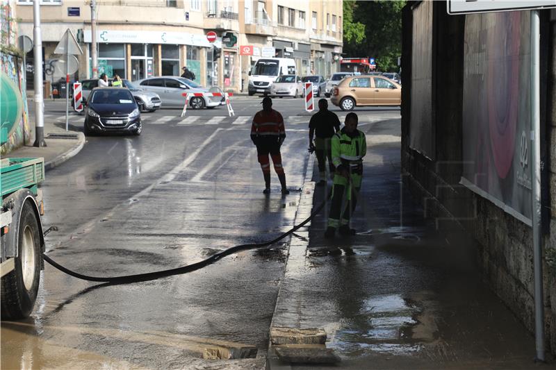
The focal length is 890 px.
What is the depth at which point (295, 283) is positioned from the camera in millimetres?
8383

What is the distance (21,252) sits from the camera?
24.3ft

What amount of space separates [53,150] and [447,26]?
13814mm

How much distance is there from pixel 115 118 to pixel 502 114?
2130 centimetres

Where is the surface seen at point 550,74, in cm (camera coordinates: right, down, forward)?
(178, -72, 583)

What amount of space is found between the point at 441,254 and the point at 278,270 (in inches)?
70.6

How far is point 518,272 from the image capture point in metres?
6.80

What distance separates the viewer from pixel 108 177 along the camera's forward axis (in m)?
18.4

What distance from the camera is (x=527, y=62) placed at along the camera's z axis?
6.36 m

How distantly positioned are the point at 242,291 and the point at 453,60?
14.3ft

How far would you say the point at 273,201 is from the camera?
1516 cm

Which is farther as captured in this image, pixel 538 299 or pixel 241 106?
pixel 241 106

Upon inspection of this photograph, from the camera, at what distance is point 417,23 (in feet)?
47.6

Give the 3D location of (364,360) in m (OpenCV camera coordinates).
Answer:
(0.58, 1.17, 5.96)

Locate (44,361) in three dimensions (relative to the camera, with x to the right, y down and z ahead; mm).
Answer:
(-1631, 1231, 6230)

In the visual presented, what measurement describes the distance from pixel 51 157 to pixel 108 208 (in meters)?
7.86

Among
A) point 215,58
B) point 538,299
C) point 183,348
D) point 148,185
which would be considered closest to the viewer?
point 538,299

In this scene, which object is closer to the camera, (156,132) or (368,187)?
(368,187)

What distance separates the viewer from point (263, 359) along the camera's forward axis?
6258mm

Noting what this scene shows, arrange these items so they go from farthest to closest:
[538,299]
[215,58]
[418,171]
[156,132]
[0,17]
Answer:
1. [215,58]
2. [156,132]
3. [0,17]
4. [418,171]
5. [538,299]

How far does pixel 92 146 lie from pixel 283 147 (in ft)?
17.4

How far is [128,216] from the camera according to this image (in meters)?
13.2

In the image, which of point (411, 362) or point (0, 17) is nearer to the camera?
point (411, 362)
